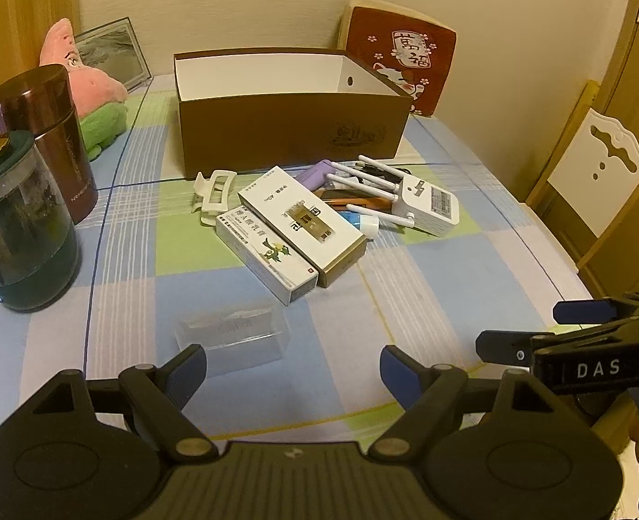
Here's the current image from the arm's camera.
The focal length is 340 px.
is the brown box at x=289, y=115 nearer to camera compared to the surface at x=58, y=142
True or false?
false
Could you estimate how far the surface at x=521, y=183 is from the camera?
151.5 cm
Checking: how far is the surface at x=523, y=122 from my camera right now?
119.2 cm
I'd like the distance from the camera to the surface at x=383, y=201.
43.7 cm
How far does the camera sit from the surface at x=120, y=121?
46.4 cm
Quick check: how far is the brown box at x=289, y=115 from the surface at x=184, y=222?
19.6 cm
